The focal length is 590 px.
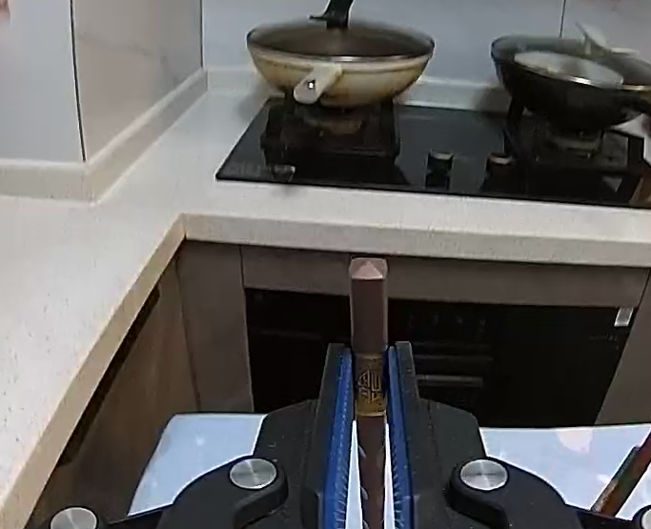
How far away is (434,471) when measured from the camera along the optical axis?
85 millimetres

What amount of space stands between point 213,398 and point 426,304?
15.81 inches

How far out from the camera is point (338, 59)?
0.846 metres

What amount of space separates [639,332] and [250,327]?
606mm

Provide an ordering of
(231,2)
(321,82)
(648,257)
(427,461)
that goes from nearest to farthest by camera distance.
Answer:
(427,461) → (648,257) → (321,82) → (231,2)

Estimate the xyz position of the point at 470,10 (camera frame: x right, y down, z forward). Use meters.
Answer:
(0.302, -0.532, 1.128)

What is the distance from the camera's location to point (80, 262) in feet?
2.119

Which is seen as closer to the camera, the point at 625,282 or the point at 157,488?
the point at 157,488

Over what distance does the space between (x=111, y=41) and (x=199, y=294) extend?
0.394 meters

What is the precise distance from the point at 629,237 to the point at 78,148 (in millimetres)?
771

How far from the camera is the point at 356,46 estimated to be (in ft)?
2.889

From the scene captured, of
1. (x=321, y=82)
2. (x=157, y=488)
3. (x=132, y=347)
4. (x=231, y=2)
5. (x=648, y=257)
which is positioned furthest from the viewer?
(x=231, y=2)

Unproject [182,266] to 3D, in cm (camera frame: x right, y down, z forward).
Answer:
(-20.3, 0.5, 81.8)

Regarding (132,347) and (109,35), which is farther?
(109,35)

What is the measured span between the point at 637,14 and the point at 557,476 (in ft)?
3.545

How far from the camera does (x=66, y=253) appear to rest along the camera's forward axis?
661 millimetres

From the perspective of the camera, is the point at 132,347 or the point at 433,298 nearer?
the point at 132,347

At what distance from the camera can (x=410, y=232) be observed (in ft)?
2.470

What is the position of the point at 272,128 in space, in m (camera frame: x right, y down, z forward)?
(-0.089, -0.222, 0.942)

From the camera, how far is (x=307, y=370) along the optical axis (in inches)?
36.14

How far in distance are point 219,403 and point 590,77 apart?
2.729 ft

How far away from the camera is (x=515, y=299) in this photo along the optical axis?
808mm

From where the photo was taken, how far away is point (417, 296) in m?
0.817
